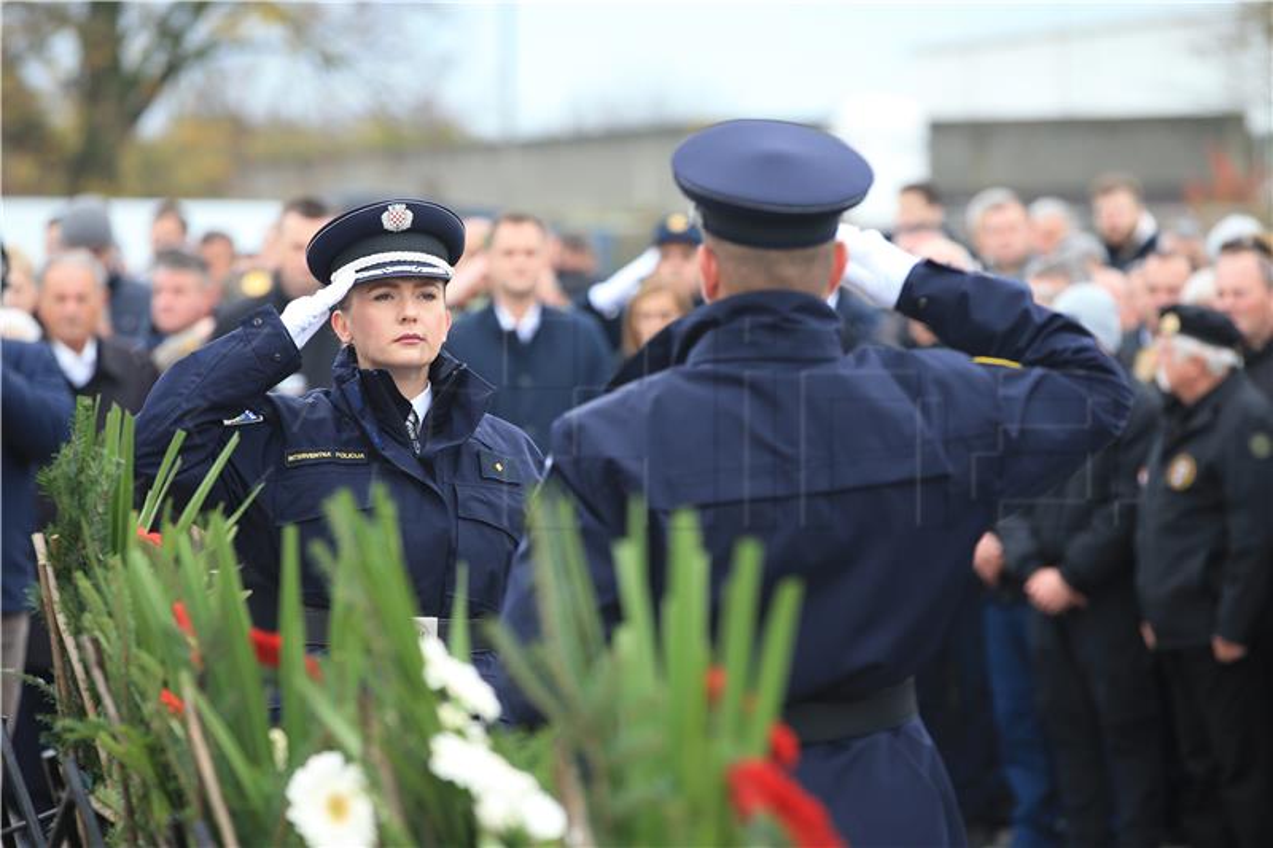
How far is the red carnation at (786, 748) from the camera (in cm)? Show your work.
Endpoints: (782, 722), (786, 768)
True size ≈ 5.5 cm
Apparent size = √((786 - 782)² + (768 - 722)²) = 46 px
Focal length ≈ 4180 px
Depth = focal length × true size / apparent size = 4180 × 5.5 / 46 = 499.8 cm
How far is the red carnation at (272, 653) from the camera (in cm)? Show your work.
Endpoints: (251, 627), (318, 677)
True size ≈ 12.6 cm
Apparent size = √((318 - 251)² + (677 - 627)²) = 84 px
Depth = focal length × true size / apparent size = 4180 × 12.6 / 84 = 627.0 cm
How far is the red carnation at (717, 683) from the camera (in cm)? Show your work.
Endpoints: (715, 665), (715, 701)
True size ≈ 4.3 cm
Apparent size = 701 - 665 = 36 px
Depth = focal length × true size / apparent size = 4180 × 4.3 / 36 = 499.3 cm
